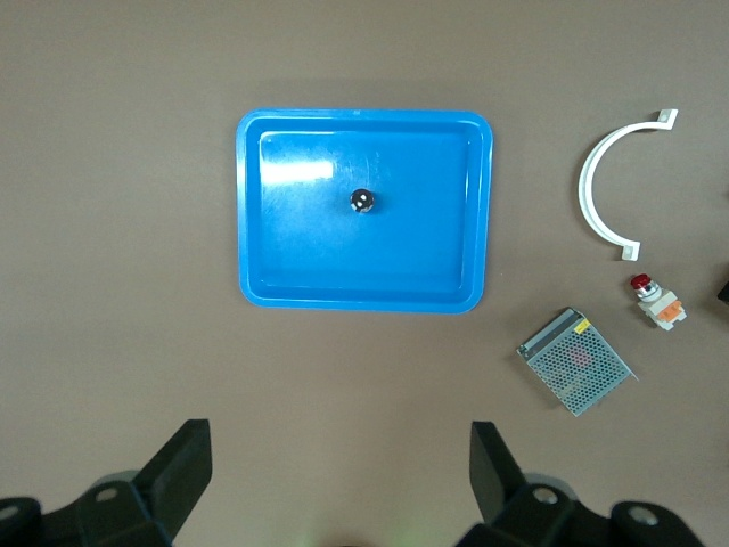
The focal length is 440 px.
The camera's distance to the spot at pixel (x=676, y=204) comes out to 0.595 meters.
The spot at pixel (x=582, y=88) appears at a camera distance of 0.575 meters.
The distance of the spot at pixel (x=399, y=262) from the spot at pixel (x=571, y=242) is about 0.239 meters.
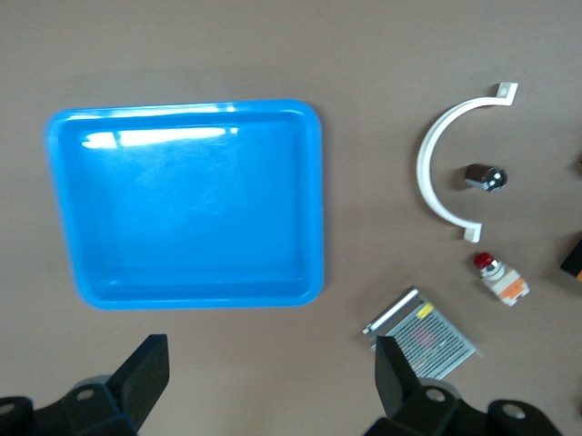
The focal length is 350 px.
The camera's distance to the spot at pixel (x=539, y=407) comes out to 0.550 meters.
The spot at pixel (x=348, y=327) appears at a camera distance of 0.515 meters.
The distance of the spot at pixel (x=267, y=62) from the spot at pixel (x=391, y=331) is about 0.383 meters.
